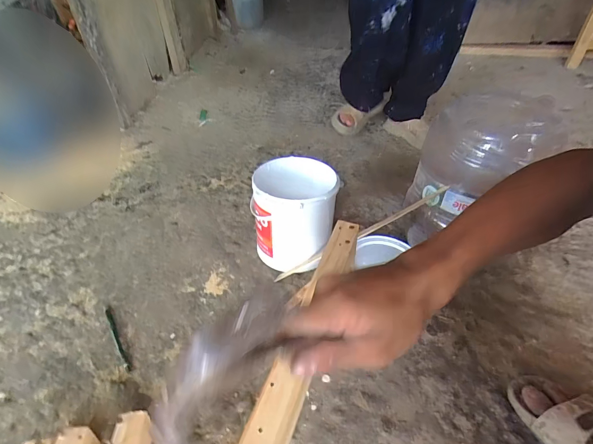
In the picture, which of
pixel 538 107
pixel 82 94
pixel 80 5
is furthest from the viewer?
pixel 82 94

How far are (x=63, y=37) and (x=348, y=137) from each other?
949 millimetres

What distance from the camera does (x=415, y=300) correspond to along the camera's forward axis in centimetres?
24.4

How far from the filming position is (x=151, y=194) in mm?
946

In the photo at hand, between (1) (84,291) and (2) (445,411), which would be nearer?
(2) (445,411)

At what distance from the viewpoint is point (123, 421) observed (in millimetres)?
440

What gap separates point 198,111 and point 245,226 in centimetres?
73.9

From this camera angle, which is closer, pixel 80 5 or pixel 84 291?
pixel 84 291

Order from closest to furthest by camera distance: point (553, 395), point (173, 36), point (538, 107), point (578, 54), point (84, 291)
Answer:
point (553, 395) → point (538, 107) → point (84, 291) → point (173, 36) → point (578, 54)

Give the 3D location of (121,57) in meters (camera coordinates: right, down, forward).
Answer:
(-0.623, -0.585, 1.170)

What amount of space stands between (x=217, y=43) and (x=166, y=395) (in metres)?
2.115

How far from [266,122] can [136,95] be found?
1.801 ft

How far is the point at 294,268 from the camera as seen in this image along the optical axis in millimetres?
710

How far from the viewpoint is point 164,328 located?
61.6 cm

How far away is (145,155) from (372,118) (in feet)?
2.975

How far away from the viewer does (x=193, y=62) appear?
1850 mm

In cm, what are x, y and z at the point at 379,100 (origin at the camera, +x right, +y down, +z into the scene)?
(35.2, -51.4, 139.2)

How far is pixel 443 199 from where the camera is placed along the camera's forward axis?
0.659m

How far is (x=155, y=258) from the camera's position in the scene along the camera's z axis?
75.5cm

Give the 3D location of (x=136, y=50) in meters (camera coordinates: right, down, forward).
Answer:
(-0.628, -0.674, 1.288)

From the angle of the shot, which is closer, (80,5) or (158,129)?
(80,5)

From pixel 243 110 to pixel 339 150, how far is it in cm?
48.9

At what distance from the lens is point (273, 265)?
2.397 feet
